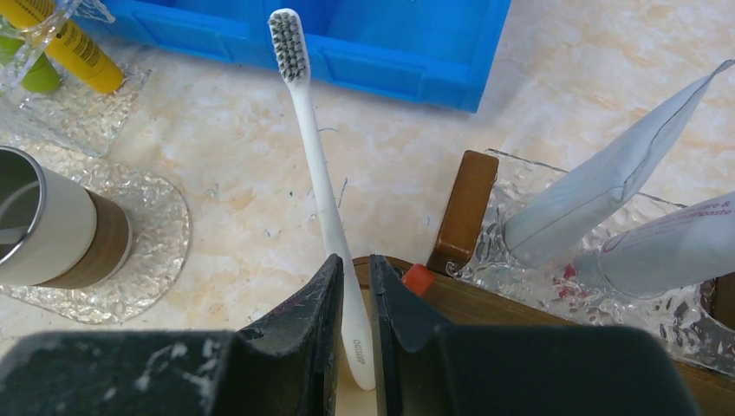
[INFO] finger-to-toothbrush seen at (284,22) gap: 0.088 metres.
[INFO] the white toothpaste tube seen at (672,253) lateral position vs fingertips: Right 0.119 metres.
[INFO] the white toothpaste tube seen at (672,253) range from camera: 0.140 metres.
